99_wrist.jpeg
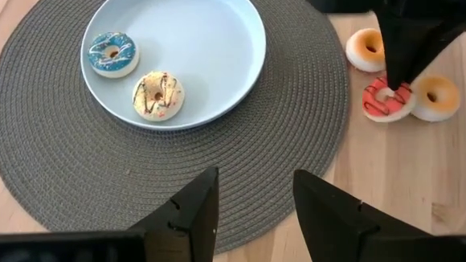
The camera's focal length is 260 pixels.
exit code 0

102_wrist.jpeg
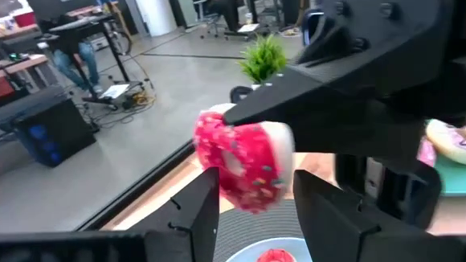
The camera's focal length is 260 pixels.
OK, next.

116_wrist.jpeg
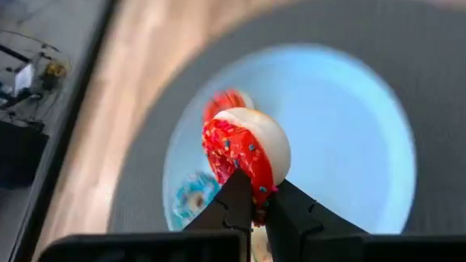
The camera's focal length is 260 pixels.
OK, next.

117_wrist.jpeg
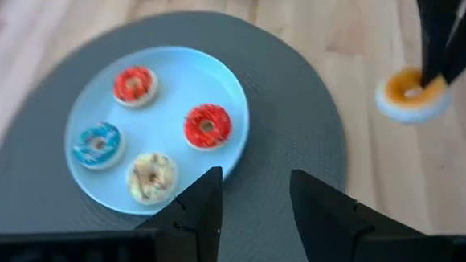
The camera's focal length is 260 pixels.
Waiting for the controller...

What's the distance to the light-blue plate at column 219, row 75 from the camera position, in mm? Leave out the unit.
282
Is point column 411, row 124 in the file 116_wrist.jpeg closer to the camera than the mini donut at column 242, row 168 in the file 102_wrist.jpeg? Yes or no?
no
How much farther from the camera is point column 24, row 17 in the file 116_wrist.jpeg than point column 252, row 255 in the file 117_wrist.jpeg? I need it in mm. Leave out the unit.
3708
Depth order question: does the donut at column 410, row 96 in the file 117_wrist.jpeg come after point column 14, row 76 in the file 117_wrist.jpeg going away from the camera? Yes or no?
no
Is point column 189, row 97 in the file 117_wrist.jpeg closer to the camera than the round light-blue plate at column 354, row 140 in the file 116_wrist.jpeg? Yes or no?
no
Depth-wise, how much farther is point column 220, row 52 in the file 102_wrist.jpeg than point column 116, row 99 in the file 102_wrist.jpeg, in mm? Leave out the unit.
996
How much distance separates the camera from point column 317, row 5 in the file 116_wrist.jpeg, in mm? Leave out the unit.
233
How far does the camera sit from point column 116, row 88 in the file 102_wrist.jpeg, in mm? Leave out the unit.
3594
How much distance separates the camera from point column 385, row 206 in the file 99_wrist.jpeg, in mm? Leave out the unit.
226
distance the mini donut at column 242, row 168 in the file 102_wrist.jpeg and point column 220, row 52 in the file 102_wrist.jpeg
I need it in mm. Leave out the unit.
4516
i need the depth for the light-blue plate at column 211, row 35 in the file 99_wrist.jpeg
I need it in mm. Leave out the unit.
281
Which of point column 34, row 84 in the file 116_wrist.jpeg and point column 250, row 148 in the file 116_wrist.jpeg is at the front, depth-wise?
point column 250, row 148 in the file 116_wrist.jpeg
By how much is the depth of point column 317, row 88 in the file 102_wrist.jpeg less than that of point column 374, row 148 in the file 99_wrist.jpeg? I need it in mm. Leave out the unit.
148
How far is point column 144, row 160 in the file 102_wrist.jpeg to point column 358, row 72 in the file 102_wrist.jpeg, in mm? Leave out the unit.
2334
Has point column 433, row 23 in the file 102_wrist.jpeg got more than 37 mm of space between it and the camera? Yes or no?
yes
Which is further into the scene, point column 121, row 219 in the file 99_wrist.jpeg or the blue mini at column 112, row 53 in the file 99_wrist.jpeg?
blue mini at column 112, row 53 in the file 99_wrist.jpeg
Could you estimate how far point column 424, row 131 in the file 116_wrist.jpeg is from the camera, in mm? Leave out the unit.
155
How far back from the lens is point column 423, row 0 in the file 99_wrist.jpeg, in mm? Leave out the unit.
172
